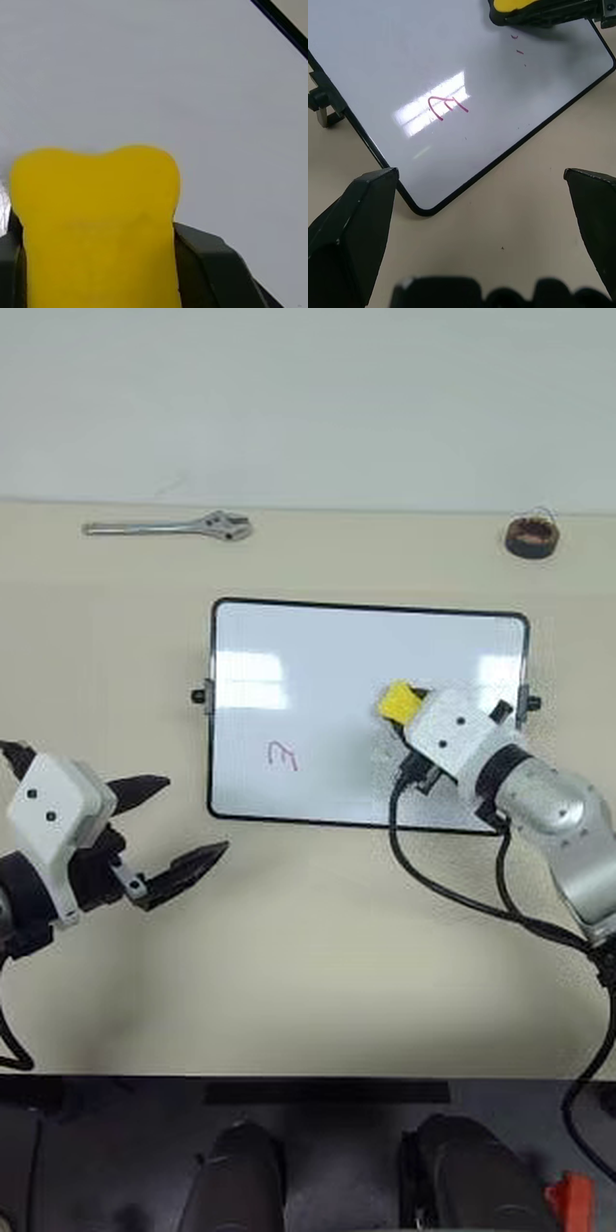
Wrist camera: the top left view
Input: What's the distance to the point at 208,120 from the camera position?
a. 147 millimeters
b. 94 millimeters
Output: a
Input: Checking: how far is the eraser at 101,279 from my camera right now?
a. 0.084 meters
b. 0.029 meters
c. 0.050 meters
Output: a
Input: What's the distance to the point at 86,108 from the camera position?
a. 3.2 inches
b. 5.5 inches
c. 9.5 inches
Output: b
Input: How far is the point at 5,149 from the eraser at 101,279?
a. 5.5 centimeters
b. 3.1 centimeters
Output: a
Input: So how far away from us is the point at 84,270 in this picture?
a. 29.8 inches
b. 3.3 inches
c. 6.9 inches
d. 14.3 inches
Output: b
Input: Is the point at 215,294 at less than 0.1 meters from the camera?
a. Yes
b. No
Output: a
